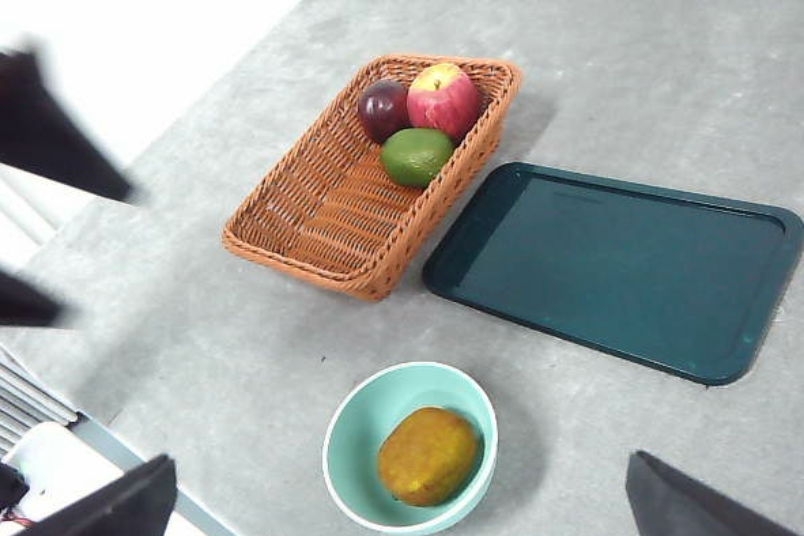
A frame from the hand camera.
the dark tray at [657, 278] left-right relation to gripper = right
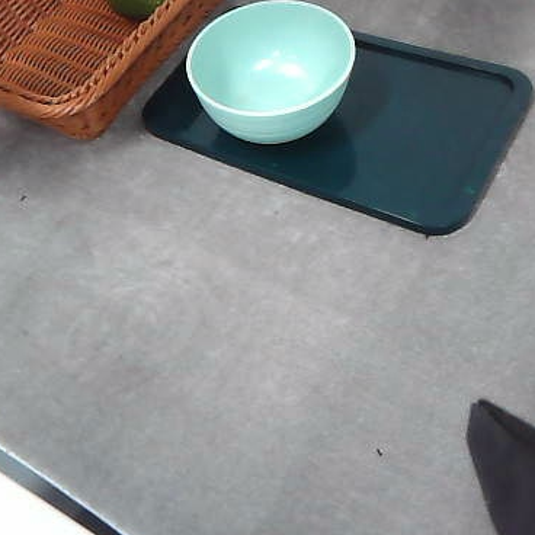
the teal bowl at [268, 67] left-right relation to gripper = right
